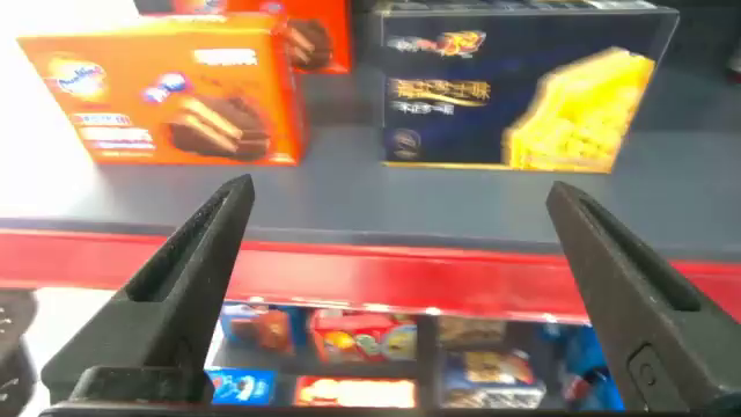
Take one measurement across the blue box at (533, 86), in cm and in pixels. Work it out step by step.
Actual size ≈ 15.8 cm
Endpoints: (386, 86), (647, 86)
Apparent size = 647 - 386 = 261 px
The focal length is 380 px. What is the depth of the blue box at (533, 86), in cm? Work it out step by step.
Distance from the camera = focal length × actual size / apparent size = 380 × 15.8 / 261 = 23.0 cm
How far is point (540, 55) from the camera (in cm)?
21.9
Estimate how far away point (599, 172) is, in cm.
26.8
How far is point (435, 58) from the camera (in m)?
0.226
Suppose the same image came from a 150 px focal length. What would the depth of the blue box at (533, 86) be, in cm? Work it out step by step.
Distance from the camera = focal length × actual size / apparent size = 150 × 15.8 / 261 = 9.1 cm
